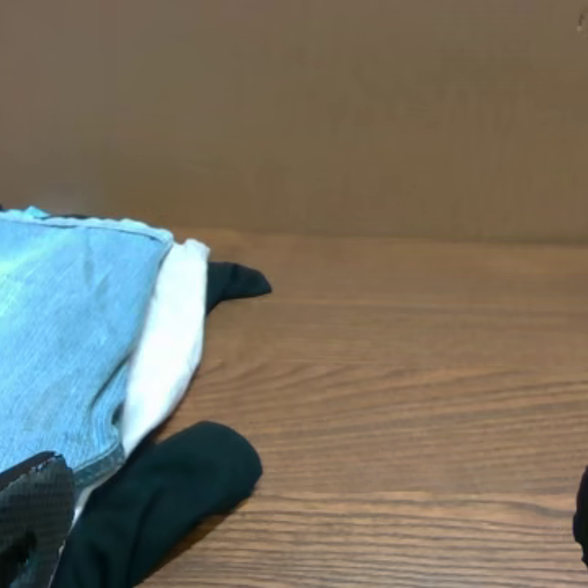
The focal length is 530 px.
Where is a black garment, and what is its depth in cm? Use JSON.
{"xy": [187, 476], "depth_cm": 27.2}
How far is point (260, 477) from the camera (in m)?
0.308
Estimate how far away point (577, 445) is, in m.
0.350
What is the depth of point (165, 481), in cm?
26.7
